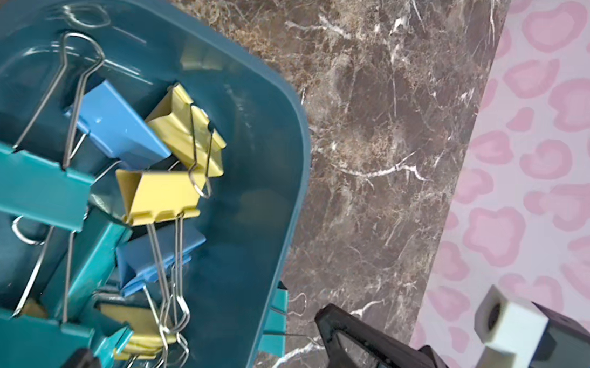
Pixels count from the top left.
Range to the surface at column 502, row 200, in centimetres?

67.3

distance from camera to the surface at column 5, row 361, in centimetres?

13.7

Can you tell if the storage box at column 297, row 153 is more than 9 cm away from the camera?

yes

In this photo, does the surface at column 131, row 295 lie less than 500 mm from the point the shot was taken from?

yes

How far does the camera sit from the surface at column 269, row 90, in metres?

0.171

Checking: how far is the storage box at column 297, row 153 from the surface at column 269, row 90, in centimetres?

3.8

